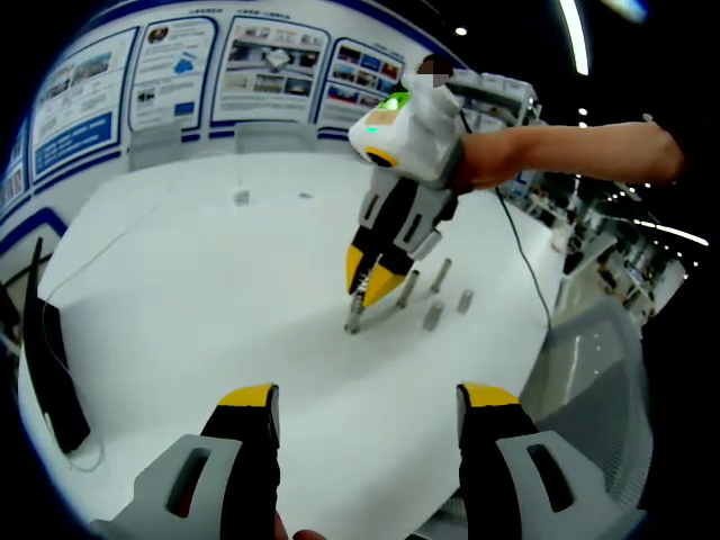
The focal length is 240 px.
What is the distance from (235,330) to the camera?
227 mm

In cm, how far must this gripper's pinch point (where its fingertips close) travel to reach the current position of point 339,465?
10.3

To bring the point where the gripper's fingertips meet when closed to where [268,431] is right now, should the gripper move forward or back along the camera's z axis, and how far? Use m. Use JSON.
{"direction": "back", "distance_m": 0.053}

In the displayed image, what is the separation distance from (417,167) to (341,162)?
969mm

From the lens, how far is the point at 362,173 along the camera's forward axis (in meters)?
0.90

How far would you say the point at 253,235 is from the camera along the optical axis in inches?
14.73

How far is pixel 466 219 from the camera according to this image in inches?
29.19

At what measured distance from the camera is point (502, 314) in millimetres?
363

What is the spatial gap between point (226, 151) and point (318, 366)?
2162 millimetres

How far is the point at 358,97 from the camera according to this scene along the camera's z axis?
2007mm

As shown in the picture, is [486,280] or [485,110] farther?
[485,110]

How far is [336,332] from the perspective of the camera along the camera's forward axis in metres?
0.26

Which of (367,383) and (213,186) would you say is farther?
(213,186)

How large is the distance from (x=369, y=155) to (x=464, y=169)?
0.09m

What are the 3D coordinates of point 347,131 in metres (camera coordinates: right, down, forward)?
(-0.183, -1.560, 2.234)

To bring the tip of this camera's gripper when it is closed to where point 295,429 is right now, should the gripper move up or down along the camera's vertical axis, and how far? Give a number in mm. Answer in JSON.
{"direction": "down", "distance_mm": 71}

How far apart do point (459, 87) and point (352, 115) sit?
1281 mm

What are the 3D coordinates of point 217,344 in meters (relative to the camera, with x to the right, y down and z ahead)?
(-0.151, 0.071, 0.206)

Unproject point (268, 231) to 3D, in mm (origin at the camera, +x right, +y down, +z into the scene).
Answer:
(-170, -79, 396)

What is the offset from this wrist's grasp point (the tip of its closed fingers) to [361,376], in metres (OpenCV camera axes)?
(-0.006, 0.042, 0.109)

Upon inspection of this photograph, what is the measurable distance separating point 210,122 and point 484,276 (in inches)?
84.92

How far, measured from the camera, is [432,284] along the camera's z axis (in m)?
0.37

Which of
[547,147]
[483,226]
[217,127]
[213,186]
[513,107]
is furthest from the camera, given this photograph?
[513,107]

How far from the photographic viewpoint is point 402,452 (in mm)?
167

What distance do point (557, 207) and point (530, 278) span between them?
5.81m

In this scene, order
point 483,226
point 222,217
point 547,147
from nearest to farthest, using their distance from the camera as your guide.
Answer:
point 547,147 < point 222,217 < point 483,226
